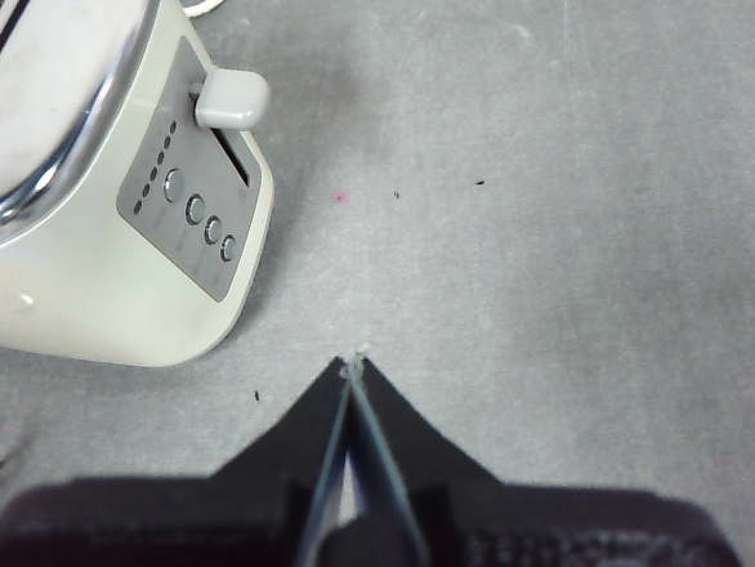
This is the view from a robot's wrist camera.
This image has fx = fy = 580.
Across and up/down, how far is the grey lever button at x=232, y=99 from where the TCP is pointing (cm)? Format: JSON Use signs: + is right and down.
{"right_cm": -5.4, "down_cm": -4.5}

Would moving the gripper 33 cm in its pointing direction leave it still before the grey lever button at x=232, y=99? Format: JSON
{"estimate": false}

